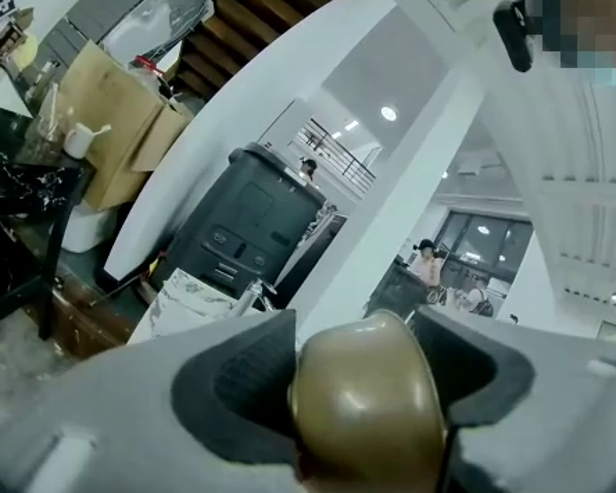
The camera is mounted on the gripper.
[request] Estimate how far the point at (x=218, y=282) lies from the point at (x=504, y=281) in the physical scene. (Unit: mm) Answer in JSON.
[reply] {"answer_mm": 6217}
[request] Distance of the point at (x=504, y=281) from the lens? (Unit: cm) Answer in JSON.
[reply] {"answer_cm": 399.6}
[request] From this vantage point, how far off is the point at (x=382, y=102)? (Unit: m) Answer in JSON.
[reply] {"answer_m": 4.033}
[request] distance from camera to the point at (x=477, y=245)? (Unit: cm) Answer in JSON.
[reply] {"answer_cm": 515.6}
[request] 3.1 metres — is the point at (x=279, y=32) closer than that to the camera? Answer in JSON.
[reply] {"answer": true}
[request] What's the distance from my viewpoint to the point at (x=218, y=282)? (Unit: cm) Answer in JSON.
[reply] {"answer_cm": 108.9}
